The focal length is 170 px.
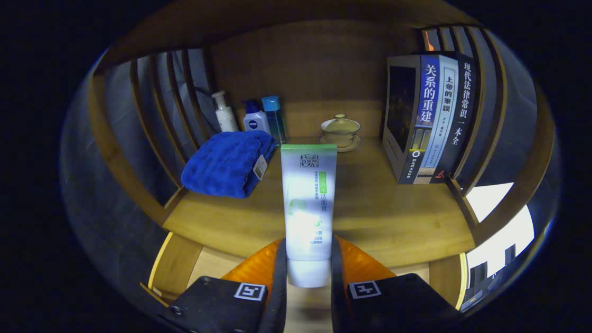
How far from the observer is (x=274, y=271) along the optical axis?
8.3 centimetres

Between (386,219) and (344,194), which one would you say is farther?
(344,194)

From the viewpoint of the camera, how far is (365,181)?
0.971 feet

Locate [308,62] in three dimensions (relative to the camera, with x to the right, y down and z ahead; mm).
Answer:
(24, -280, 335)

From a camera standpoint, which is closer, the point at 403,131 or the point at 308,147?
the point at 308,147

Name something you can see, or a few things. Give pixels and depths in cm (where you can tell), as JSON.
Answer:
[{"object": "saucer", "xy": [350, 148], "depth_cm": 36.7}, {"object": "folded blue towel", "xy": [227, 162], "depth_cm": 30.9}, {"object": "open drawer", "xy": [178, 265]}, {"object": "wooden countertop", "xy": [389, 218], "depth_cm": 21.9}]

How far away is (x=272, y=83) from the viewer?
1.270 ft

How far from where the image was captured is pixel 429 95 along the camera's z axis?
0.16 meters

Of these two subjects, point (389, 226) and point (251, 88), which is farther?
point (251, 88)

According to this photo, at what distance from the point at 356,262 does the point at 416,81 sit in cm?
25.2

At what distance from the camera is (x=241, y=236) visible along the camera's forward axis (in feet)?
0.77

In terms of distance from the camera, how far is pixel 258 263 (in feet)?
0.30

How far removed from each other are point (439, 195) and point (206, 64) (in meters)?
0.64

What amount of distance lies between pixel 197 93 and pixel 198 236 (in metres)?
0.37

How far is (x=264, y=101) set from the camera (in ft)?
1.19

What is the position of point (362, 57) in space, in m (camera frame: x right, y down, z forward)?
(0.143, -0.289, 0.298)

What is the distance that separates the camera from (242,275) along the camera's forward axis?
7.5 centimetres

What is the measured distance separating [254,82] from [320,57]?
0.592ft
